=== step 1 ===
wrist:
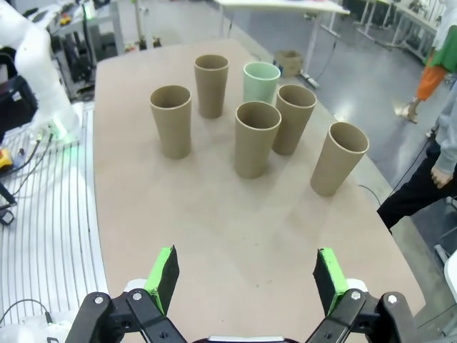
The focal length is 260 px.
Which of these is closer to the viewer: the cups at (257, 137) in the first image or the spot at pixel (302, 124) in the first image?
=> The cups at (257, 137) in the first image.
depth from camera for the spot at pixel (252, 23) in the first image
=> 3.73 metres.
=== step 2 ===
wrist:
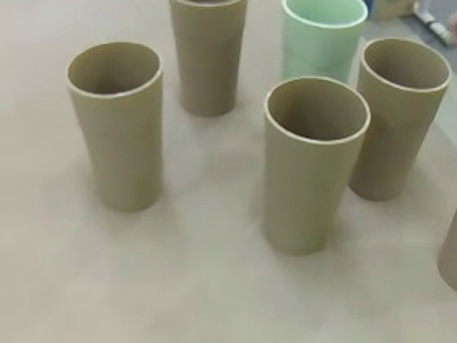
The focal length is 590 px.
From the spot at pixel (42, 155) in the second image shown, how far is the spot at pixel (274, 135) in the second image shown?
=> 0.32 metres.
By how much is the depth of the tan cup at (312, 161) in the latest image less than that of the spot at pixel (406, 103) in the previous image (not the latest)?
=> 2.06 metres.
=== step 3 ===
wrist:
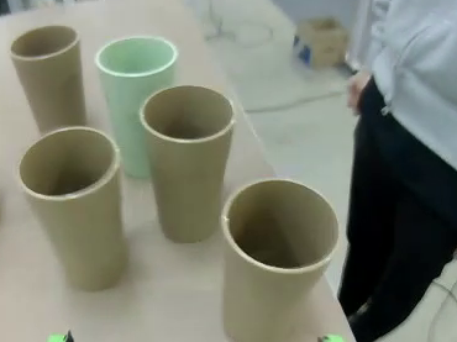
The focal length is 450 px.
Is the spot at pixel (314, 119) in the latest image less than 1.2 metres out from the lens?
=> No.
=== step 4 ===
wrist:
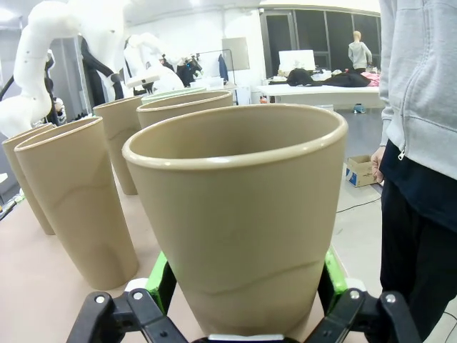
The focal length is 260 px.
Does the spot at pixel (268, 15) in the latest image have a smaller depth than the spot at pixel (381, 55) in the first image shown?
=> No.
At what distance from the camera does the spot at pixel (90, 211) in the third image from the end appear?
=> 0.61 metres.
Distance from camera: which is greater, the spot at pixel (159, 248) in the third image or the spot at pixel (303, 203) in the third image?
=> The spot at pixel (159, 248) in the third image.
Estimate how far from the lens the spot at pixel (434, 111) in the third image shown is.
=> 0.59 metres.
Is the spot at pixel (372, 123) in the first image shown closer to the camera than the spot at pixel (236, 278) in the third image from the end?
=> No.
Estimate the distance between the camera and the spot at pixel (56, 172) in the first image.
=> 0.74 metres.
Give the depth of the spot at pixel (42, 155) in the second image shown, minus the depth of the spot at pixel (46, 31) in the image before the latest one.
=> 0.15 metres.
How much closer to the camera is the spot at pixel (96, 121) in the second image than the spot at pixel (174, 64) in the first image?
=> 0.37 metres.
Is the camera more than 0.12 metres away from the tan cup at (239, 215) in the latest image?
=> No.
